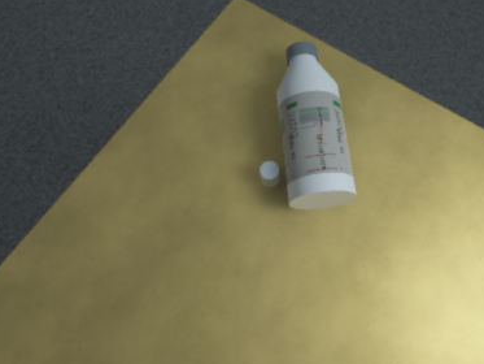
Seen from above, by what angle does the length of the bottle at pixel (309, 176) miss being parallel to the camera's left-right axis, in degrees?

86°

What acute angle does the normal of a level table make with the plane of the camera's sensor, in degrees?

72°

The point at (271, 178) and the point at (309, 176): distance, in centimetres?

4.4 cm

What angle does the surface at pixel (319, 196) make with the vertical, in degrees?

1°

